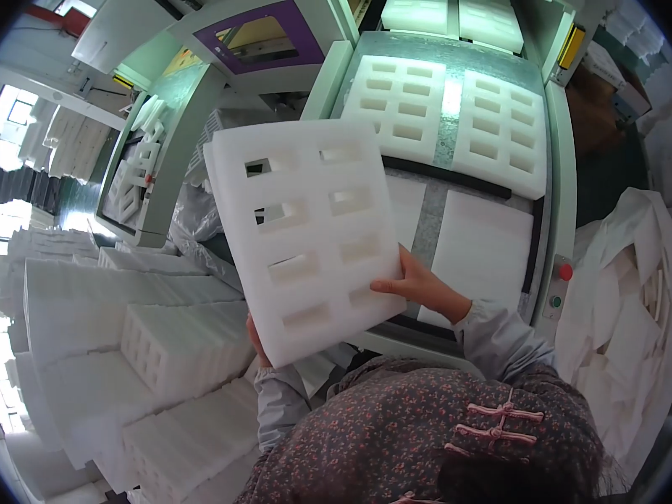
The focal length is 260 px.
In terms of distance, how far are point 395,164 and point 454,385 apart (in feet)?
1.693

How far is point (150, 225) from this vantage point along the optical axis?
899 millimetres

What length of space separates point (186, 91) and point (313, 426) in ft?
4.647

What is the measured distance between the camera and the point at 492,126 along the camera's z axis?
476 mm

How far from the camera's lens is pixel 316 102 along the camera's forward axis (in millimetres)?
664

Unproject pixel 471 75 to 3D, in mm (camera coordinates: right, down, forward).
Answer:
(357, -469, 493)

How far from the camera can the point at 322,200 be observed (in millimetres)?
331

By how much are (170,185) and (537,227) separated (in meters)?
1.287

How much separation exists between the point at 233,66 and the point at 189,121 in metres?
0.348

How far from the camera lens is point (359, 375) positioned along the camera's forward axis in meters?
0.470

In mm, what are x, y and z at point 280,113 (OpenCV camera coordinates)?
(-333, -845, 1385)

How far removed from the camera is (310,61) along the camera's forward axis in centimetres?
80.9

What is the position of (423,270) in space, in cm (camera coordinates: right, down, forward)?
(13.3, 2.8, 37.7)

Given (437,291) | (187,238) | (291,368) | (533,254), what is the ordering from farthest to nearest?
(187,238) → (533,254) → (291,368) → (437,291)

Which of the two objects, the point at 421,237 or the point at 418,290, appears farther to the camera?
the point at 421,237

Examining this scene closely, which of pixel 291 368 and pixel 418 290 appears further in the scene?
pixel 291 368

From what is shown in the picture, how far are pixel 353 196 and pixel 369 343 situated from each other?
0.332 metres

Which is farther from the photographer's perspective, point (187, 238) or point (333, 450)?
point (187, 238)

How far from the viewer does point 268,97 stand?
4.035 ft

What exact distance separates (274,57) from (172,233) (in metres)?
1.622

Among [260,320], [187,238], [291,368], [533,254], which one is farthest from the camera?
[187,238]

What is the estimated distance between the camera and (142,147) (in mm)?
907

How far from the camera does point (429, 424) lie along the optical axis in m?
0.195
